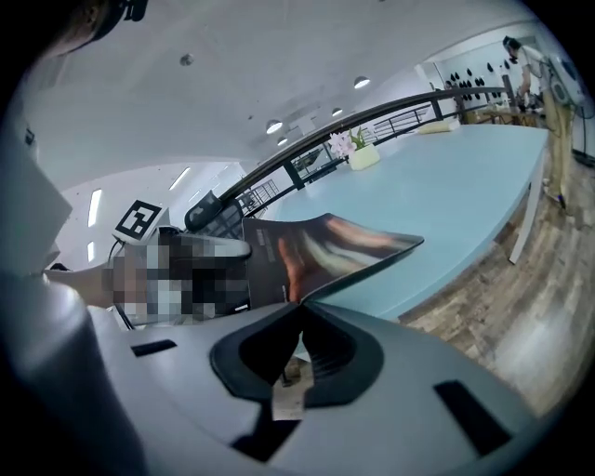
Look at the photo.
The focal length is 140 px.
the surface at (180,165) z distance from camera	3.12 metres
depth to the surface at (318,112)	4.64 metres
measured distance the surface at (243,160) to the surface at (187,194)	2.41 metres
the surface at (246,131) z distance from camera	3.78 metres
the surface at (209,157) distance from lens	2.43 metres
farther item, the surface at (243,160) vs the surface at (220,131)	the surface at (243,160)
